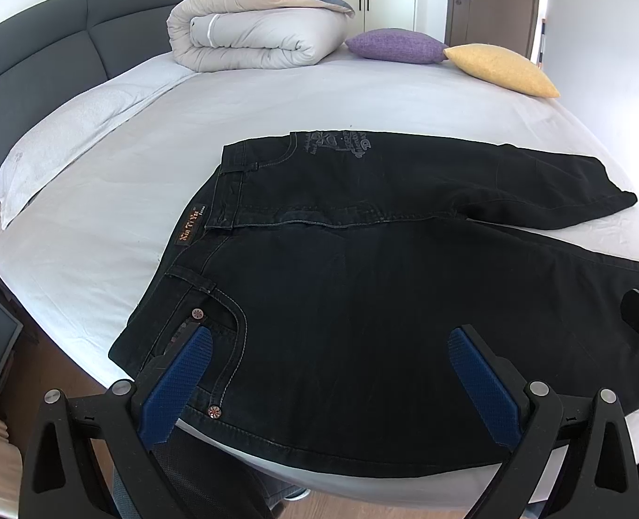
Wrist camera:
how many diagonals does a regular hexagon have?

Nine diagonals

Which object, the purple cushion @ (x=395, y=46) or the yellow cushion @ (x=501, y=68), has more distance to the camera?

The purple cushion.

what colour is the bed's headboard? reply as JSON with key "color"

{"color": "dark gray"}

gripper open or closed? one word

Open

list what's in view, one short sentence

Black pants, a bed, a white pillow, a folded quilt, a purple cushion, a yellow cushion and gripper jaws with blue pads.

